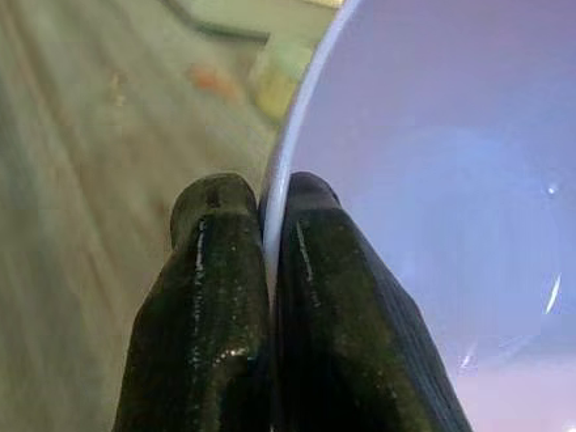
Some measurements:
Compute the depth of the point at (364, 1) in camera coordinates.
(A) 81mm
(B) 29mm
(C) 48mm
(A)
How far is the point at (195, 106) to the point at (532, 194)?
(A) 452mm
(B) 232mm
(B)
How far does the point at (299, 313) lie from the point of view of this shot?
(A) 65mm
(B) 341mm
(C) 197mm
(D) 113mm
(A)
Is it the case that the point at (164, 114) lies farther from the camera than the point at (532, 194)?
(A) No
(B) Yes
(B)
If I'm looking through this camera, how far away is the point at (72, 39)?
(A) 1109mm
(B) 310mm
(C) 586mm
(B)
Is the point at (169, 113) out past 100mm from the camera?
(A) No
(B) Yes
(B)
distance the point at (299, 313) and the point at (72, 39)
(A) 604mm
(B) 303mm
(B)
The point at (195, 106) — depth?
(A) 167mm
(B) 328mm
(B)
